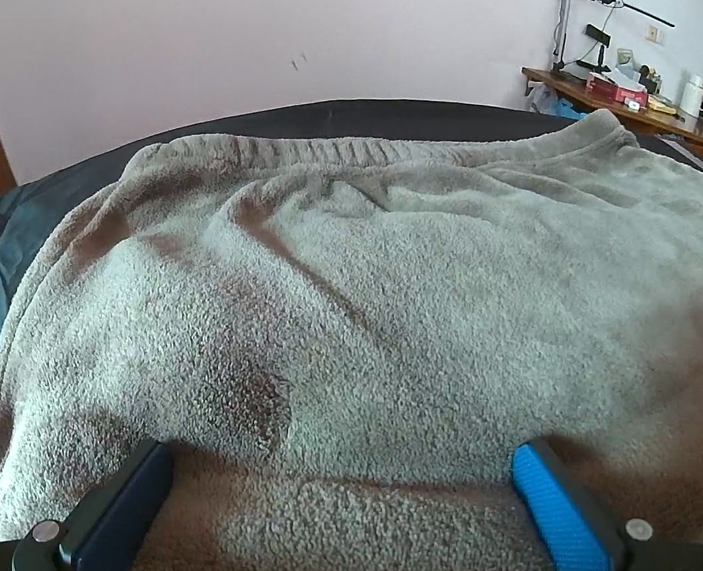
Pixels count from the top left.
> how far away is the point at [100, 264] from the camera in this shot
roughly 163 mm
> How far does the camera sit from the point at [486, 90]?
roughly 1487 mm
> Please report the distance between the lens and the point at [605, 66].
roughly 1407 mm
